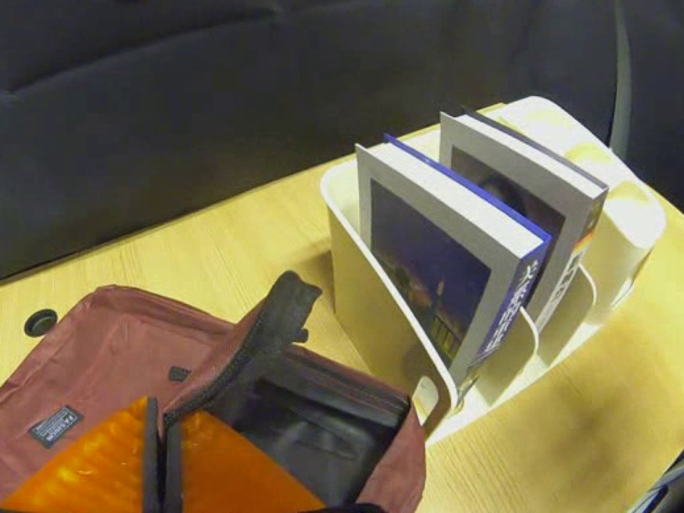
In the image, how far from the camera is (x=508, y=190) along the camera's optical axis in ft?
1.077

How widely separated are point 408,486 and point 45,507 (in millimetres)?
299

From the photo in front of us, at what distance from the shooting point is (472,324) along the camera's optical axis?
0.282 meters

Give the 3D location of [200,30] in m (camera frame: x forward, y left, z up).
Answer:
(0.403, 0.136, 0.296)

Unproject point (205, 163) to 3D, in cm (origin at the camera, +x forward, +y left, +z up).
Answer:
(55.4, 18.5, 14.8)

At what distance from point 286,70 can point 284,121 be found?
0.295 feet

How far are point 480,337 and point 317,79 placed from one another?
44.3cm

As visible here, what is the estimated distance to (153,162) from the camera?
50.3 cm

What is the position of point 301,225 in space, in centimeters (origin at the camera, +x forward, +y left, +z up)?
(61.9, 5.9, 5.1)

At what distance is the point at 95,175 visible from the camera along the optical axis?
18.34 inches

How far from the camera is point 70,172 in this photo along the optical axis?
0.442 meters

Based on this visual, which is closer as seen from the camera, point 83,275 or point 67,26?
point 67,26

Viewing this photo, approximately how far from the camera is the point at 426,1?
53.5 cm

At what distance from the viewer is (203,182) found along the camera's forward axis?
0.574 meters

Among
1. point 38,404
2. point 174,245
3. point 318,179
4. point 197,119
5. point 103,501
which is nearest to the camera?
point 103,501

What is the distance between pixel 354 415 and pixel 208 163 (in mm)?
421

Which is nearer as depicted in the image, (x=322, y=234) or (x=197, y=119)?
(x=197, y=119)

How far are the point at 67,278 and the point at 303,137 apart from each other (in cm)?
43.7

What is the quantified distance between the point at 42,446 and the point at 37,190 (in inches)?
14.68

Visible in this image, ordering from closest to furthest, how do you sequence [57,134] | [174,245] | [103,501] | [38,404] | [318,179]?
[103,501]
[38,404]
[57,134]
[174,245]
[318,179]

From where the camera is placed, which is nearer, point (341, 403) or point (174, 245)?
point (341, 403)

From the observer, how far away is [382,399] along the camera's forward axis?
1.126 ft

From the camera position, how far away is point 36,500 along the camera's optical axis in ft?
0.205
